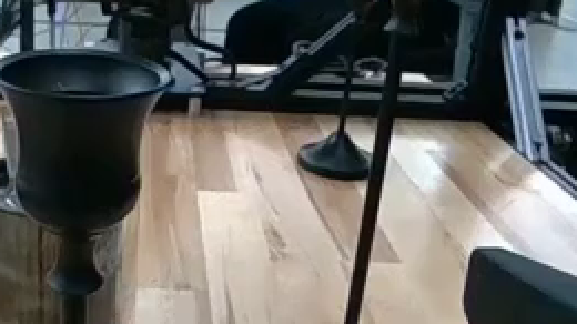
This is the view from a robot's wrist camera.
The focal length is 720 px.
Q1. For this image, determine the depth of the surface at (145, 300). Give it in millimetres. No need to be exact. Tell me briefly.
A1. I'd estimate 413 mm.

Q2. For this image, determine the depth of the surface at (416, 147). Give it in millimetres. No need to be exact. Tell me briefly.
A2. I'd estimate 698 mm.

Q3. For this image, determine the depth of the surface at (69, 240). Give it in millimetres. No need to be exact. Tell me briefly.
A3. I'd estimate 129 mm.

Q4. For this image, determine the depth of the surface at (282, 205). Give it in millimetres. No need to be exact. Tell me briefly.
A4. I'd estimate 554 mm.

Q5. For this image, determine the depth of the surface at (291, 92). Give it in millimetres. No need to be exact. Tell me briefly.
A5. I'd estimate 757 mm.

